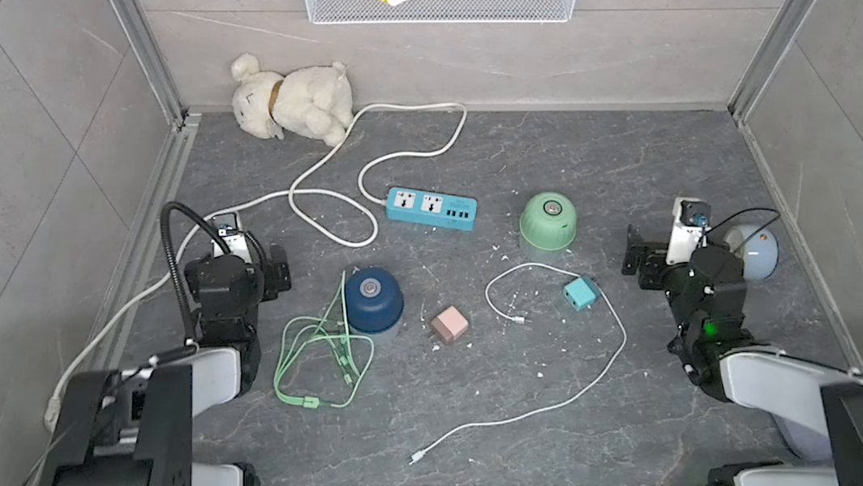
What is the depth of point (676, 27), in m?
1.117
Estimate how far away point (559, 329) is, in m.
0.930
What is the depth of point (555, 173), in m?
1.134
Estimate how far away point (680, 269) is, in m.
0.795
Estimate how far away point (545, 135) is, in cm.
119.1
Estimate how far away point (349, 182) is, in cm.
111.7
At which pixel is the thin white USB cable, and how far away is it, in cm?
(612, 309), 94.6 cm
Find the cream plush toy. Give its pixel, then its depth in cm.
(322, 112), 110.7 cm
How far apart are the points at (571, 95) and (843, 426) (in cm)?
85.5
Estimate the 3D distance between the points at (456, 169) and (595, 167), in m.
0.270
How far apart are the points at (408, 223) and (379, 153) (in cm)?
18.2
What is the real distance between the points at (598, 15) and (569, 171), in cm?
29.7
